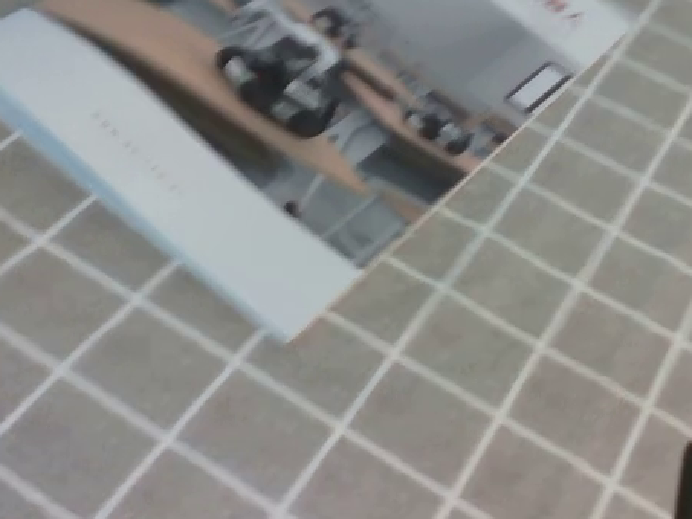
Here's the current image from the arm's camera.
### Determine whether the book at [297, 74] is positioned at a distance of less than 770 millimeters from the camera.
Yes

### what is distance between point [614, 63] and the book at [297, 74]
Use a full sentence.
distance from point [614, 63] to the book at [297, 74] is roughly 181 millimeters

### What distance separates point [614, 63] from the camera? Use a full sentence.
The camera sees point [614, 63] at a depth of 503 millimeters.

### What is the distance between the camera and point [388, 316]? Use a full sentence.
In this image, the depth of point [388, 316] is roughly 384 millimeters.

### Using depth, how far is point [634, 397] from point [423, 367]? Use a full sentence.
A string stretched from point [634, 397] to point [423, 367] would measure 88 millimeters.

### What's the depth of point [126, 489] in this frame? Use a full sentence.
From the viewpoint of this photo, point [126, 489] is 326 millimeters away.

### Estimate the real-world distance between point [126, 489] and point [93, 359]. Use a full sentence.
The distance from point [126, 489] to point [93, 359] is 54 millimeters.

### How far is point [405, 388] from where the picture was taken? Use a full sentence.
From the viewpoint of this photo, point [405, 388] is 365 millimeters away.

